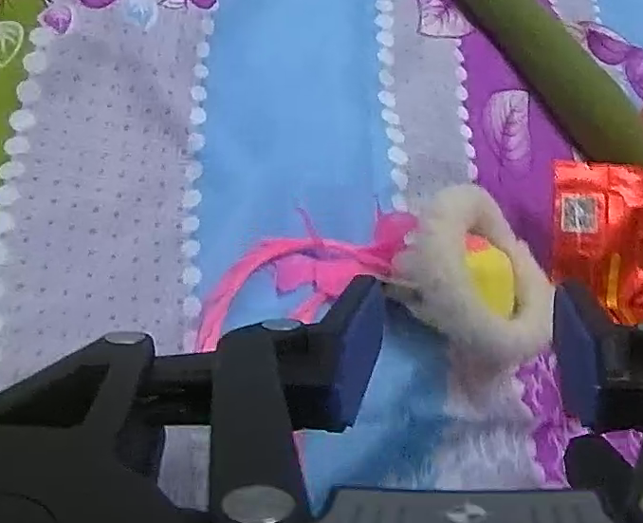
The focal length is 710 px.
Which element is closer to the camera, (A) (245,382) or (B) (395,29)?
(A) (245,382)

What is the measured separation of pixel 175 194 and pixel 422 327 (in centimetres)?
8.4

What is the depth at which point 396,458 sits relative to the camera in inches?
7.92

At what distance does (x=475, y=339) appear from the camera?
203mm

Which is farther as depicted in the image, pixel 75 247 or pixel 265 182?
pixel 265 182

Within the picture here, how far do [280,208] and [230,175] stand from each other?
19mm

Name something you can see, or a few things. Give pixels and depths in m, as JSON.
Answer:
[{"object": "fuzzy egg toy", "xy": [476, 282], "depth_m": 0.204}]

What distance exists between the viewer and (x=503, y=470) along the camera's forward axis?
0.21 metres

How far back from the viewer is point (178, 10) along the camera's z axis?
0.23 metres

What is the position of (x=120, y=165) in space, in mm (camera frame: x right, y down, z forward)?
(-61, -26, 207)

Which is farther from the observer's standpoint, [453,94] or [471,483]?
[453,94]

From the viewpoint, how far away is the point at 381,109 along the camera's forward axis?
0.27 metres

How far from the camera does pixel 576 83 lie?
0.31 m

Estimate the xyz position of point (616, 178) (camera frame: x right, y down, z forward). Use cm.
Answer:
(12.0, -3.2, 27.1)

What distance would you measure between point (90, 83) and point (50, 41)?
0.02 metres

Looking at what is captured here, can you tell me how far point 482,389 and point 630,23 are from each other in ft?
0.97

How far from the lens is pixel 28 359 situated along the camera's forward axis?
17.2 cm

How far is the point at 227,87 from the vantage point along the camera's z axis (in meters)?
0.23
